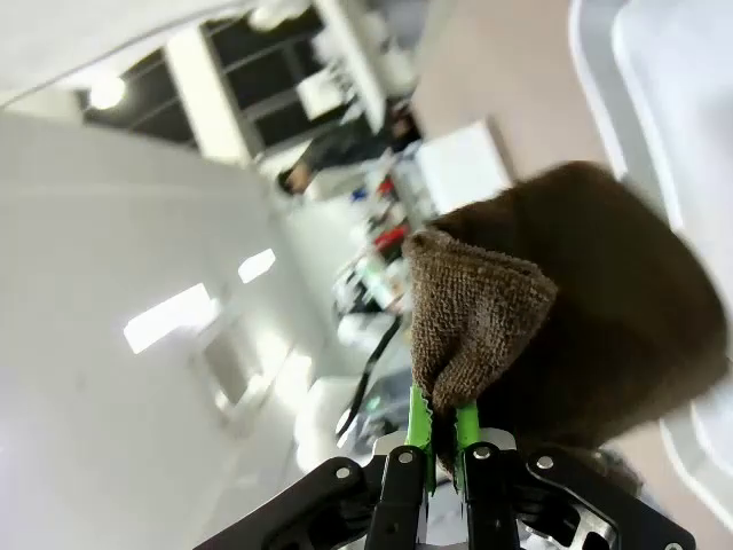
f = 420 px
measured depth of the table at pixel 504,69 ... 37.0 centimetres.
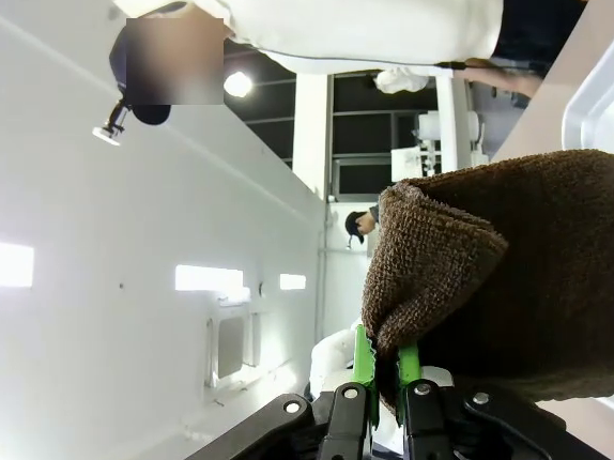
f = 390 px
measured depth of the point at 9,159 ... 130.6 centimetres.
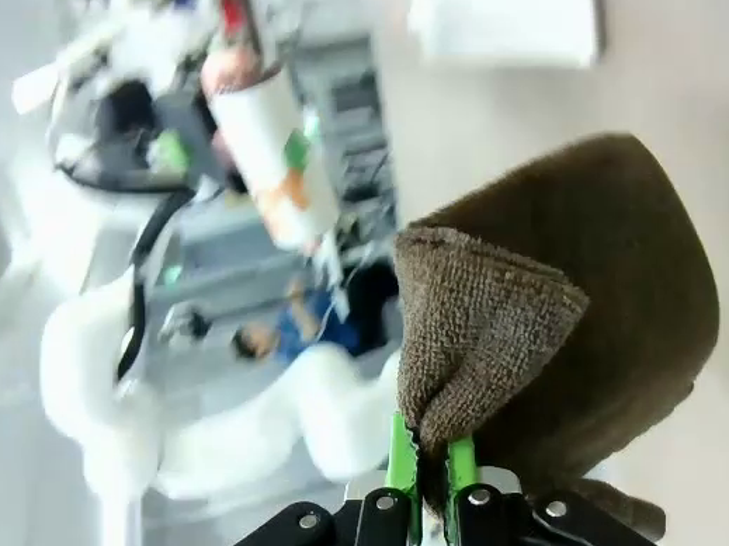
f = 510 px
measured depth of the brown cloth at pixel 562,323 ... 11.9 centimetres.
